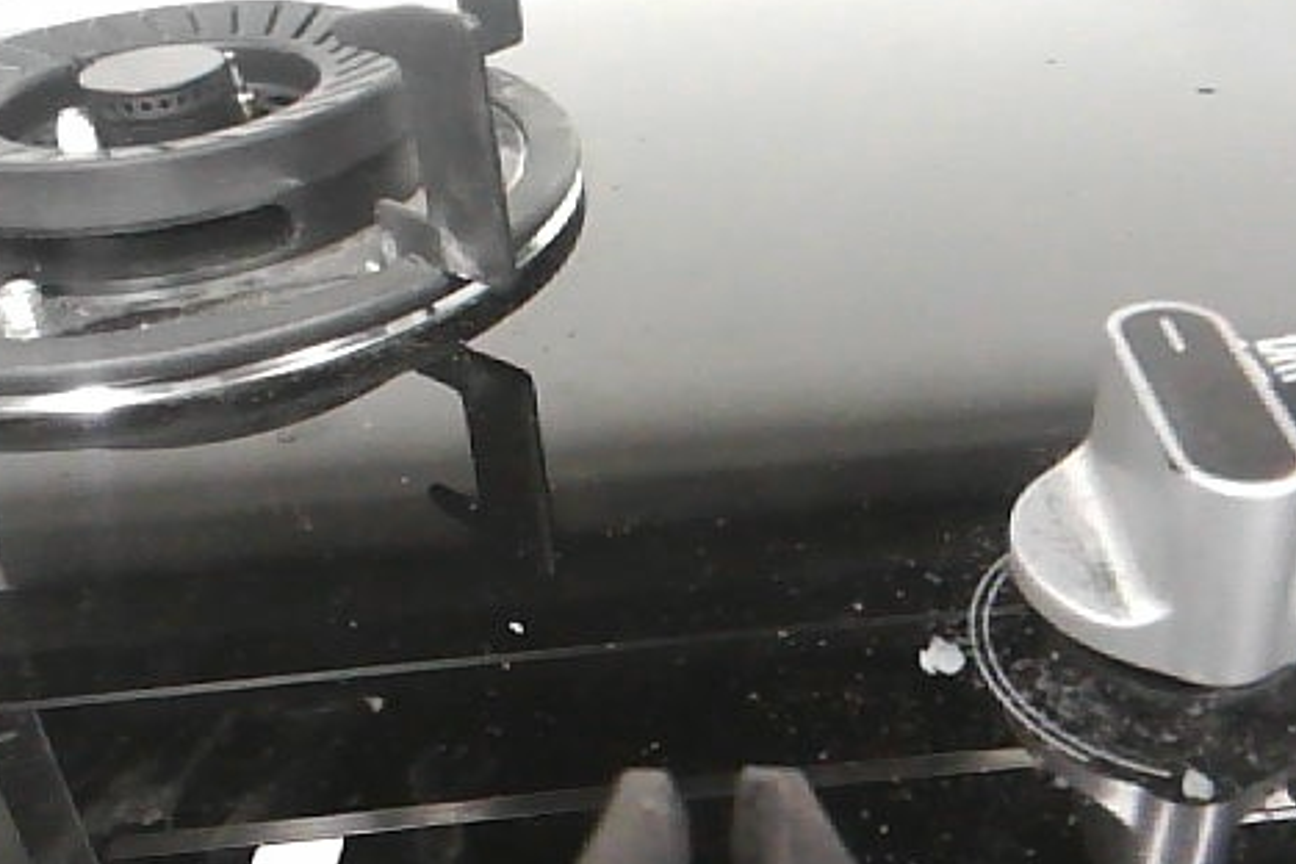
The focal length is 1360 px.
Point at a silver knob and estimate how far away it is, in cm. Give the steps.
Location: (1175, 544)
Opposite edges: (1130, 660), (1267, 385)
Span in pixels = √((1267 − 1130)² + (660 − 385)²) = 307 px
Real span ≈ 3.6 cm
Depth = focal length × real span / span in pixels = 1360 × 3.6 / 307 = 15.9 cm
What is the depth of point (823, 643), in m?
0.185
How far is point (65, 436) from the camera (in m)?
0.245
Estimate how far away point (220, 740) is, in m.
0.178
